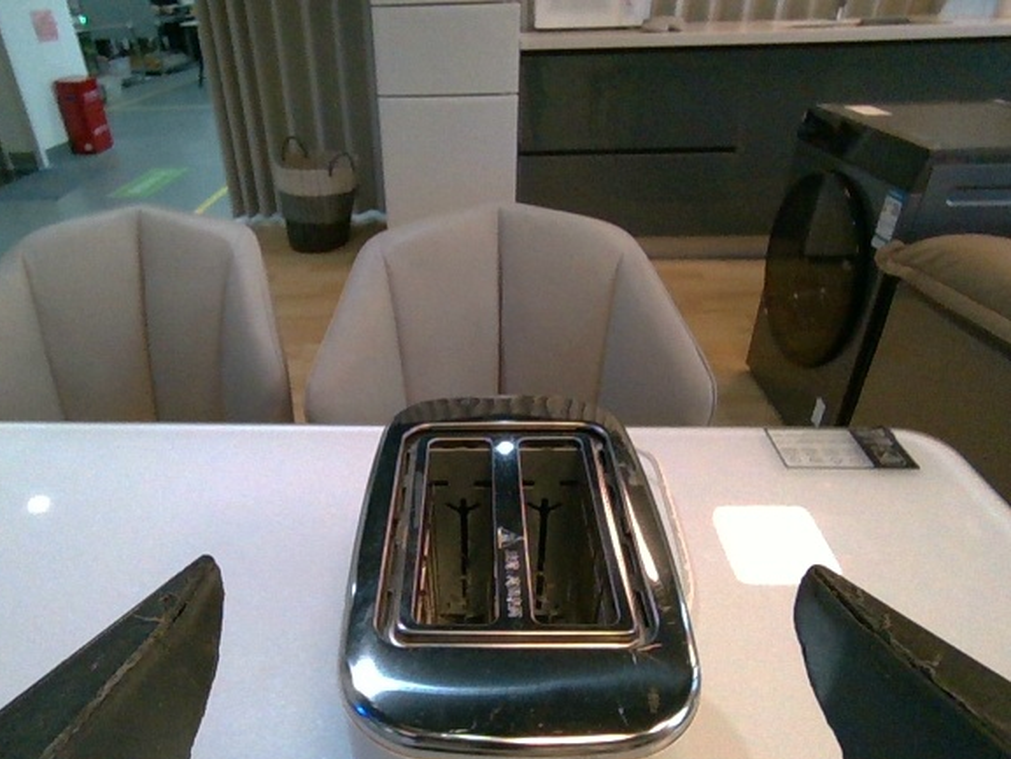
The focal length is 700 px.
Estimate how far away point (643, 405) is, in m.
0.875
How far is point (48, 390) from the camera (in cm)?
96.9
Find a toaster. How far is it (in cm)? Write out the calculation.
Location: (517, 666)
Edge pixels: (346, 618), (687, 618)
Span in the image = 687 - 346 = 341 px
Real span ≈ 14.8 cm
Depth = focal length × real span / span in the image = 700 × 14.8 / 341 = 30.4 cm
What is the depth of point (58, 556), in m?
0.623
